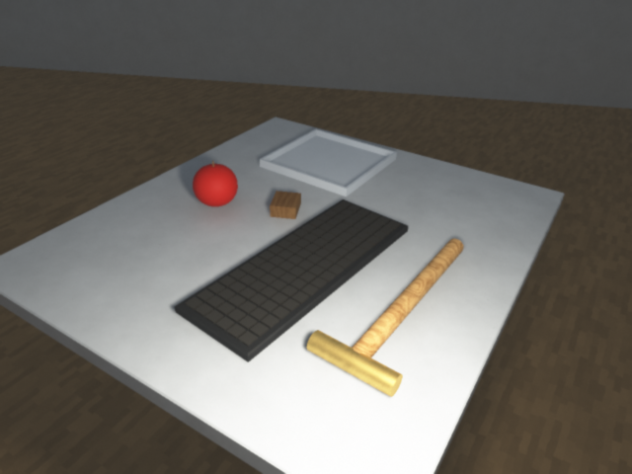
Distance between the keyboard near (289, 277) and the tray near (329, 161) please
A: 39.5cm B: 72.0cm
A
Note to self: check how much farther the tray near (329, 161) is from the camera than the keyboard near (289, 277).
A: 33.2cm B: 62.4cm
A
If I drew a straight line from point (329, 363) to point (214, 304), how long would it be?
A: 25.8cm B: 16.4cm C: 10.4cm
B
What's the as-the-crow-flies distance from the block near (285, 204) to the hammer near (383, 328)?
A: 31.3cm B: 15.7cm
A
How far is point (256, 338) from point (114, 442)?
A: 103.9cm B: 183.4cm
A
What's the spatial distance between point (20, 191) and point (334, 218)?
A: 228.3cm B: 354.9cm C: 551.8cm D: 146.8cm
A
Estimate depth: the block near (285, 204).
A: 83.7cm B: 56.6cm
A
